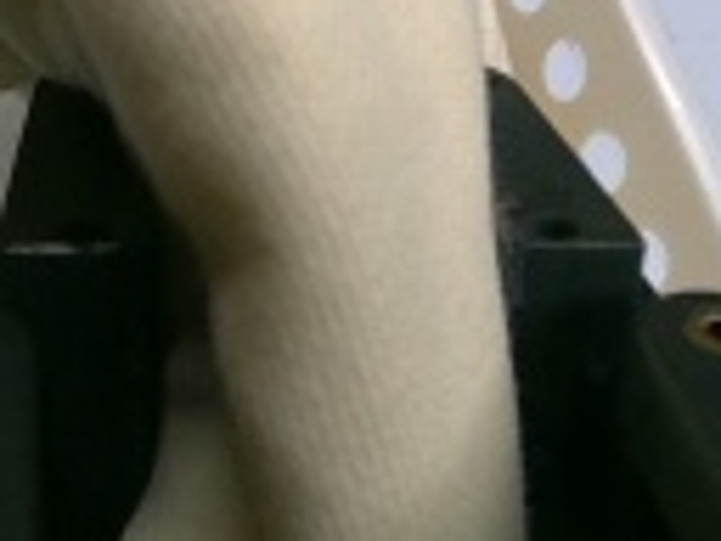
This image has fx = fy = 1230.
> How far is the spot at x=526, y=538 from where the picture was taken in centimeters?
9.3
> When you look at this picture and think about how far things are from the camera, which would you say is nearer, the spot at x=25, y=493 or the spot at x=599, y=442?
spot at x=25, y=493
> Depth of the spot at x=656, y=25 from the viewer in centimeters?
17.0
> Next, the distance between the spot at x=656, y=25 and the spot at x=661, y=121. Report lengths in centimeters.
1.4
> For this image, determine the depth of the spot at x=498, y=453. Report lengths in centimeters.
8.1
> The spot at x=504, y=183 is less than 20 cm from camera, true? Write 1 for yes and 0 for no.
1
